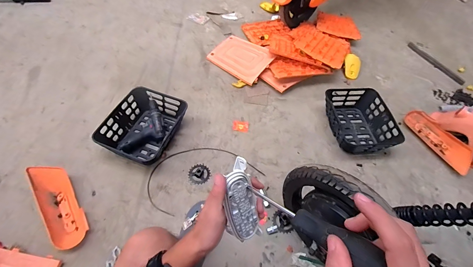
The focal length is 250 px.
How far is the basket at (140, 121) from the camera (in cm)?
105.3
